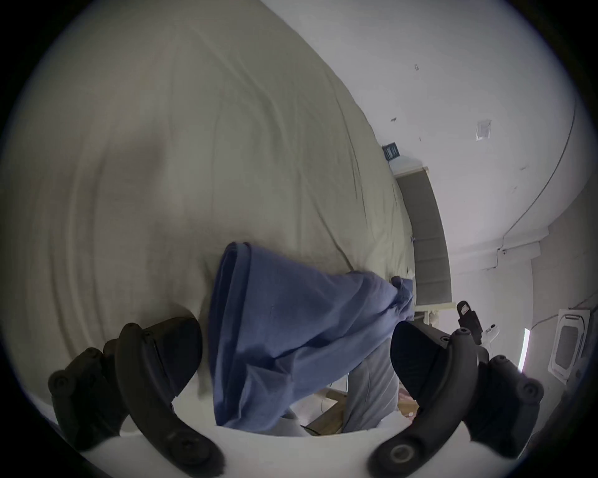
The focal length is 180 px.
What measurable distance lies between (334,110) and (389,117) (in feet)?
3.06

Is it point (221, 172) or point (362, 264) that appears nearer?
point (221, 172)

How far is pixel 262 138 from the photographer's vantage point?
0.14 metres

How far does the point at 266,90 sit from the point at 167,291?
8.84 inches

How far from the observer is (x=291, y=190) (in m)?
0.17

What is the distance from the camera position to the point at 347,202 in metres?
0.28

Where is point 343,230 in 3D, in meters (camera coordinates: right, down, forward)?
(0.061, -0.014, 0.243)

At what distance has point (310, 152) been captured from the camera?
8.24 inches

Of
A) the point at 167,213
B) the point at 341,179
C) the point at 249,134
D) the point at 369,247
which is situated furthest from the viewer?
the point at 369,247

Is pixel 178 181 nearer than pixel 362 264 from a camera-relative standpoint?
Yes

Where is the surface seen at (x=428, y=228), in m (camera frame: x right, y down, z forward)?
(0.979, -0.082, 1.107)

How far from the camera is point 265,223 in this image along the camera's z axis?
13.4 centimetres

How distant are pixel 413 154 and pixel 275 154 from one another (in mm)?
1567

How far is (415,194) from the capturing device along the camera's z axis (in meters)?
1.23

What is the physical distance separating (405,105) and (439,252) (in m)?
1.04

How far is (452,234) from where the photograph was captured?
4.590 ft

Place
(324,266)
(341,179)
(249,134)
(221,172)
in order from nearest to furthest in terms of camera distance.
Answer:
(221,172)
(249,134)
(324,266)
(341,179)

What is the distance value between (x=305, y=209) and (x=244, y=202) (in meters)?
0.07

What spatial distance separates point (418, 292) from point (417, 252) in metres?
0.29

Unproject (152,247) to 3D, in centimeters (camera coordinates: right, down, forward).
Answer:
(-7.5, 0.4, 7.0)

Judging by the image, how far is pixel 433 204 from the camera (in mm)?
1119

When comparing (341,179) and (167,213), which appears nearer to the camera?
(167,213)

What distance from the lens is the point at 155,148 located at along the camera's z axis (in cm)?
7.2
